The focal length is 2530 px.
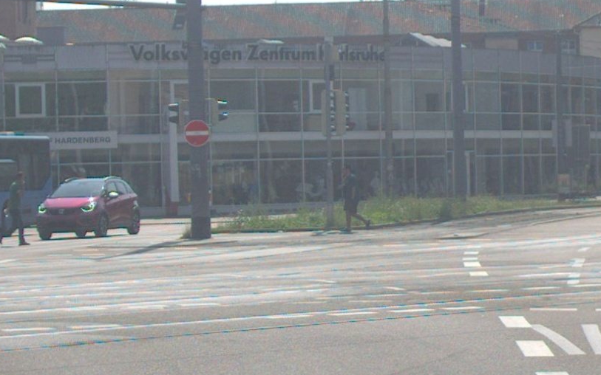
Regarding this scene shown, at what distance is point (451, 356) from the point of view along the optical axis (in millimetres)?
21244

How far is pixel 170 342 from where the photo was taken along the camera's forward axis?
22784mm

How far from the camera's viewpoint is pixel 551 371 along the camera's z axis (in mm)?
19863

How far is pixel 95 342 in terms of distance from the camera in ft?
74.3
